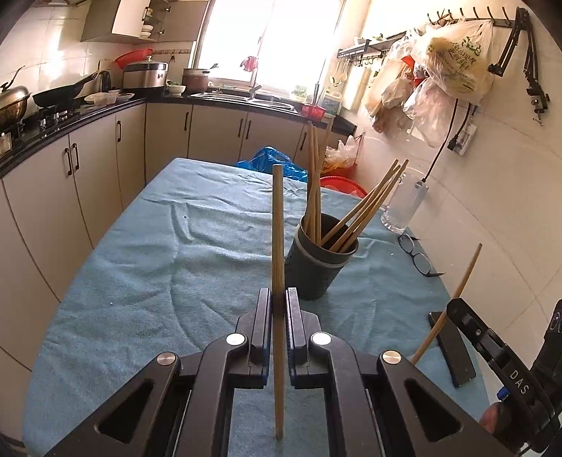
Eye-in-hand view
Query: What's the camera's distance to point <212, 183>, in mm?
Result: 502
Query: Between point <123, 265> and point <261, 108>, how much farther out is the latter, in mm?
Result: 1019
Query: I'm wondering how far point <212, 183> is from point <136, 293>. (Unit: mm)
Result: 325
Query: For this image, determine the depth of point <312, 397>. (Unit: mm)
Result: 198
